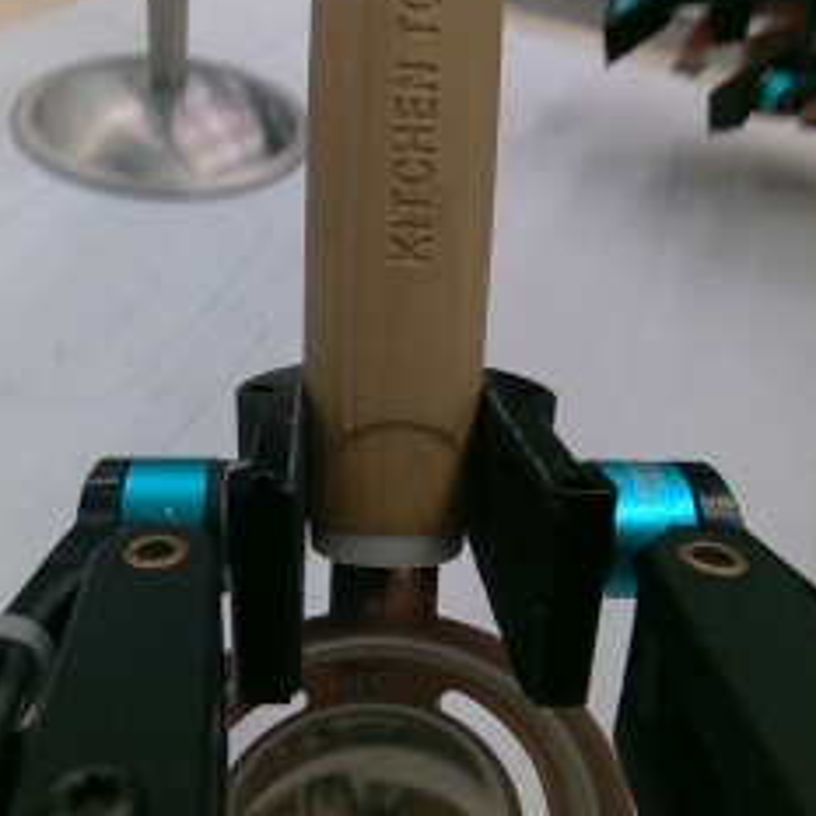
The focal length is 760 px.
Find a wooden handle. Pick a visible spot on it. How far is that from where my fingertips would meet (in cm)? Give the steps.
Where the fingertips would meet: pixel (380, 446), depth ≈ 11.4 cm
Wooden handle: pixel (397, 239), depth ≈ 9.0 cm
Forward = object depth − fingertip depth = 9.0 − 11.4 = -2.4 cm
Right of the fingertips ≈ 0.0 cm
Down from the fingertips ≈ -2.6 cm
Distance = √(forward² + right² + down²) = √((-2.4)² + 0.0² + (-2.6)²) = 3.5 cm
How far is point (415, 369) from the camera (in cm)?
9.2
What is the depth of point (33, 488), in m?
0.22
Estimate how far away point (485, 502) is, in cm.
9.3
